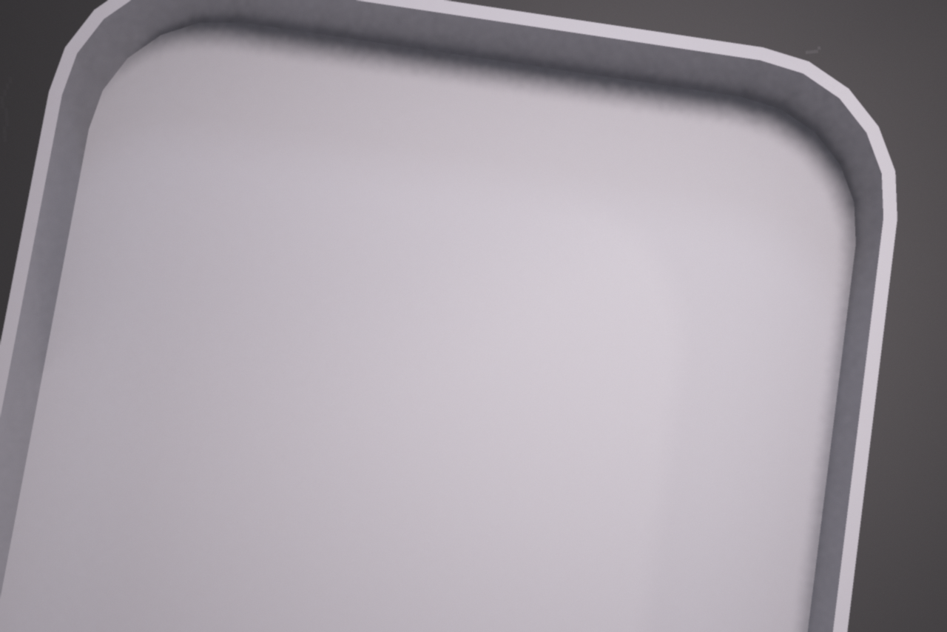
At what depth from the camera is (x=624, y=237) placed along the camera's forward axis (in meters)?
0.462

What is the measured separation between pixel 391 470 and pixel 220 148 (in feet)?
0.292

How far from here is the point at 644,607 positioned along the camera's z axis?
1.472 ft

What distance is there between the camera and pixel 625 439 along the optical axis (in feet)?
1.492

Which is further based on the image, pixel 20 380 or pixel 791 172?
pixel 791 172

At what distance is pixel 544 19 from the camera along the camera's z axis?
0.438 meters

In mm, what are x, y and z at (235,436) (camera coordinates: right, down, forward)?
(-57, 29, 455)

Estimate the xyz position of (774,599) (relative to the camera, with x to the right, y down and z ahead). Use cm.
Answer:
(7.1, 6.7, 44.9)

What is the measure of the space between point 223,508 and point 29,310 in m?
0.065

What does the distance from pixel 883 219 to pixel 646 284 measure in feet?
0.197

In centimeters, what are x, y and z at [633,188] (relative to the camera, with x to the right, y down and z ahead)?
(3.9, -3.1, 46.4)

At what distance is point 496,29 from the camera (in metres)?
0.444

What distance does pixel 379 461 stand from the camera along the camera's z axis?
0.454m

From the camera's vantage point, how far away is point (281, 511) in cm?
45.2

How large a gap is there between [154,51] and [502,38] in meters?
0.087

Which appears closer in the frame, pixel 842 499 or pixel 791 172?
pixel 842 499

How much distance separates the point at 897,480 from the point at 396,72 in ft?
0.512

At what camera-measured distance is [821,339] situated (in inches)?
18.06

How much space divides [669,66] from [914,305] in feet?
0.273

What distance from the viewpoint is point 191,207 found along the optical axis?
0.463m
